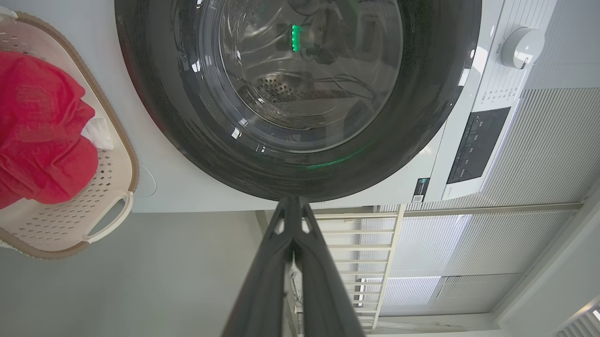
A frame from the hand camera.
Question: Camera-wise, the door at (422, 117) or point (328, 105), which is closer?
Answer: Closer: the door at (422, 117)

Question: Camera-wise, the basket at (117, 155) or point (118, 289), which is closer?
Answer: Closer: the basket at (117, 155)

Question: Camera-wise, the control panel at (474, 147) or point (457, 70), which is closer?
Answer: Closer: point (457, 70)

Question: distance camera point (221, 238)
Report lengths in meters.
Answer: 1.088 m.

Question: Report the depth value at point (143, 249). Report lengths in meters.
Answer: About 0.611 m.

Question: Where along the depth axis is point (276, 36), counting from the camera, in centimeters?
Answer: 35.0 cm.

